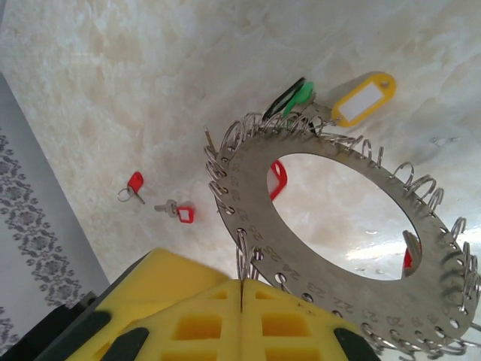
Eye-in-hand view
toward the yellow tag at 376,90, the camera-relative depth direction for the silver key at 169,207: closer
Vertical direction of the yellow tag at 376,90 from the red tag at 136,182 in the frame: up
toward the red tag at 136,182, the camera-relative depth direction for the yellow tag at 376,90: farther
For the red tag at 136,182 to be centred across the width of the image, it must move to the right.
To place the red tag at 136,182 at the yellow tag at 376,90, the robot would have to move it horizontally to the right in the image.
